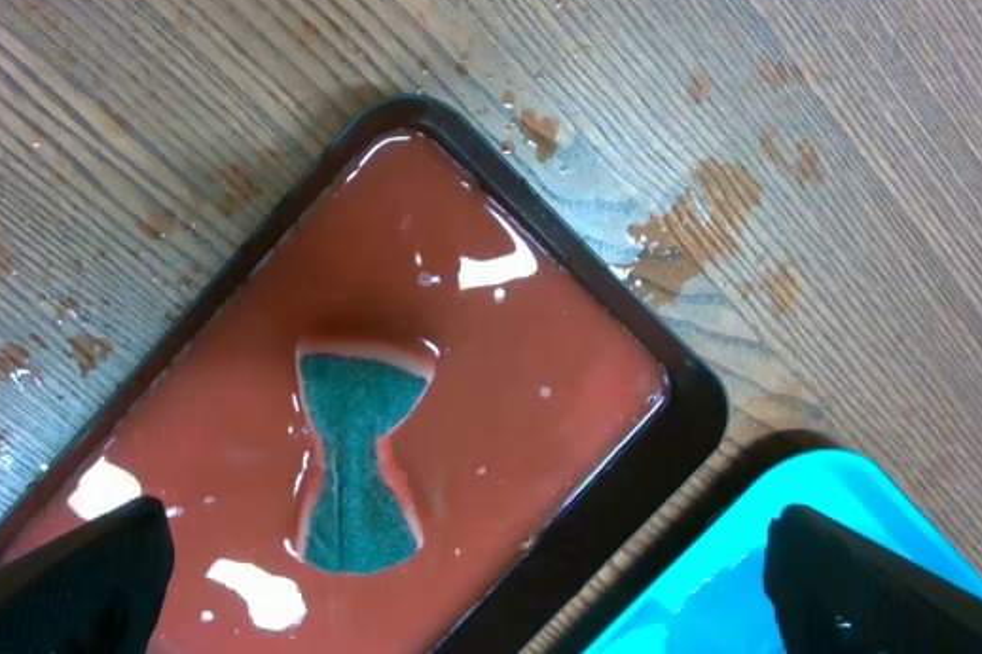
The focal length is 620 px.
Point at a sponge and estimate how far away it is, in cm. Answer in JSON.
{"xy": [364, 380], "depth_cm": 22.6}
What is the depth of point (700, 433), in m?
0.255
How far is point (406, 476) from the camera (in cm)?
26.7
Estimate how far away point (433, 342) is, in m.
0.257
